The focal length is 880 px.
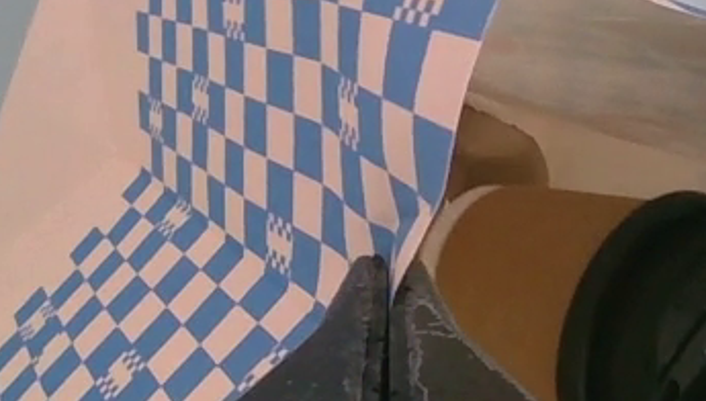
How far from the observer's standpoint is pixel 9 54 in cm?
43.1

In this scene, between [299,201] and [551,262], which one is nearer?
[299,201]

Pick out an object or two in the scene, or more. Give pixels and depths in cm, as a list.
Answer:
- checkered paper bag [224,127]: 19.4 cm
- coffee [664,322]: 24.0 cm

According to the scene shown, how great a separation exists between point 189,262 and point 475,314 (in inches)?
4.13

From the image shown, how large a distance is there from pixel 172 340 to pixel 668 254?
13.5 cm

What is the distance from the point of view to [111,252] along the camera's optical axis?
24.0 centimetres

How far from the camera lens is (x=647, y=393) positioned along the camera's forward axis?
0.239 metres

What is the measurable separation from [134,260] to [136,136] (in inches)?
1.41

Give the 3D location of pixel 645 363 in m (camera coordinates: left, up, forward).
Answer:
(-0.080, -0.045, 0.238)

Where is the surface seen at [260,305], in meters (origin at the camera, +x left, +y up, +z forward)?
(0.019, -0.022, 0.187)

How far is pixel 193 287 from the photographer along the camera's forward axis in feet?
0.681

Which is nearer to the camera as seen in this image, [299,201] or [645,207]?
[299,201]

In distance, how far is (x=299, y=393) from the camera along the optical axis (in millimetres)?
89

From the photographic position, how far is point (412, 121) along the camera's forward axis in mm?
134

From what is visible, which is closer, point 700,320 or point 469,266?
point 700,320

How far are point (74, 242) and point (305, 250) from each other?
109 mm

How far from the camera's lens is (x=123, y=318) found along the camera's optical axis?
0.223m

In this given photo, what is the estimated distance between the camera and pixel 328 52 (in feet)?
0.494
